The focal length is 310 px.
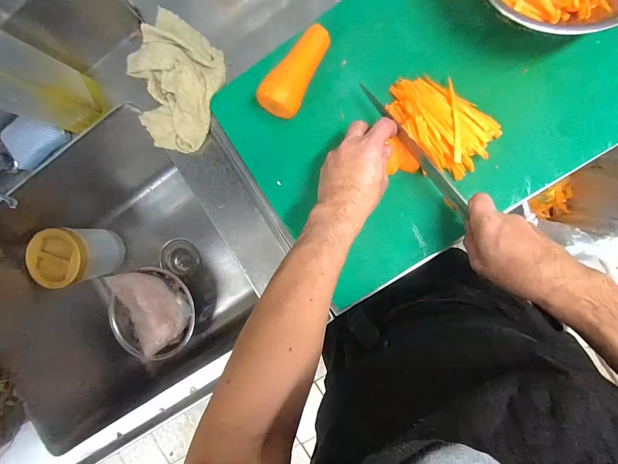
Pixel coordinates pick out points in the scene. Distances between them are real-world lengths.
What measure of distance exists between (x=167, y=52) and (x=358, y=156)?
35.8cm

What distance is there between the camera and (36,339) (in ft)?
2.26

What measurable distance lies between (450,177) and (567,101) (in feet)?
0.60

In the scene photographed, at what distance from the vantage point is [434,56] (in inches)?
17.03

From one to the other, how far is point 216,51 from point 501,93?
42.3cm

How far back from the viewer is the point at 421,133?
16.02 inches

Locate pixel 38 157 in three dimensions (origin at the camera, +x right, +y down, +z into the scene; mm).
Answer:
(-472, -130, 525)

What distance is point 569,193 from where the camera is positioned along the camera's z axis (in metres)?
0.90

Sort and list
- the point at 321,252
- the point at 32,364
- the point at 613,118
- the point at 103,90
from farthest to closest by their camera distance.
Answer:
the point at 32,364 > the point at 103,90 > the point at 613,118 > the point at 321,252

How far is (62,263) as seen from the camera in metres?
0.71

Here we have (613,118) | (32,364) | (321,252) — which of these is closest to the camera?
(321,252)

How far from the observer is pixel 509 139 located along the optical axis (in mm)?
424

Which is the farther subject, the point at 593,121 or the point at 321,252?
the point at 593,121

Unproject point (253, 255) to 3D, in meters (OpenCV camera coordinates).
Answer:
(-0.093, 0.039, 0.512)

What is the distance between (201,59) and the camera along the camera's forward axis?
0.46 metres

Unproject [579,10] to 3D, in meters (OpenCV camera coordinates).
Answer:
(0.334, -0.274, 0.379)

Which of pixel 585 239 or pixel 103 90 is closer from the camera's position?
pixel 103 90

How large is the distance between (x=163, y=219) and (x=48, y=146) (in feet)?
1.20

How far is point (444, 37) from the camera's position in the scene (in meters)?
0.43

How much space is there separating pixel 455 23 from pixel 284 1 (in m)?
0.26

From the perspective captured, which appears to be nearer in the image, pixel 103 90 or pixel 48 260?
pixel 103 90

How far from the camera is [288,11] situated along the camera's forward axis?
46.5cm

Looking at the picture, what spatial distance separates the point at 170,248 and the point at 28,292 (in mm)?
313
